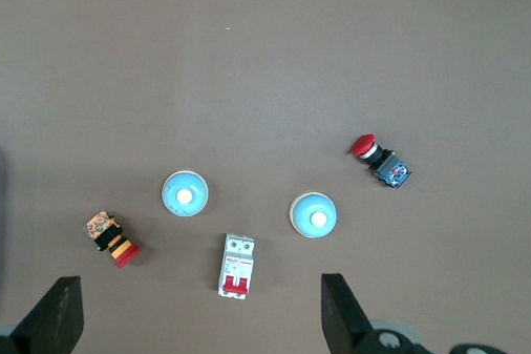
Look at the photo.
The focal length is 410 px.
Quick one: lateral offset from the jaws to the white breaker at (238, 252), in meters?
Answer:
0.028 meters to the right.
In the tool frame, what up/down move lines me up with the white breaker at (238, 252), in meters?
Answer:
0.137 meters down.
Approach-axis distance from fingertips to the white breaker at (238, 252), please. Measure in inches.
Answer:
~13.9 inches.
